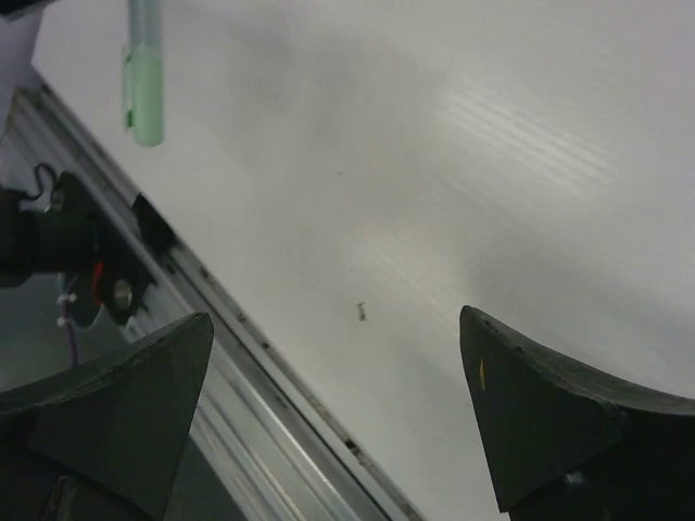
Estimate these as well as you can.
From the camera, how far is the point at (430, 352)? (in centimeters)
24.6 cm
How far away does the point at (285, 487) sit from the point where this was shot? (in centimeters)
30.5 cm
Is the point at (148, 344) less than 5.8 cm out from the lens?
no
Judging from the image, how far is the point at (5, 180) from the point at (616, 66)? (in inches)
27.1 in
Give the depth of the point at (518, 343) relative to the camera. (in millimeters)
106 mm
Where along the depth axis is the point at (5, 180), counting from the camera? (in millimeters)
564 mm
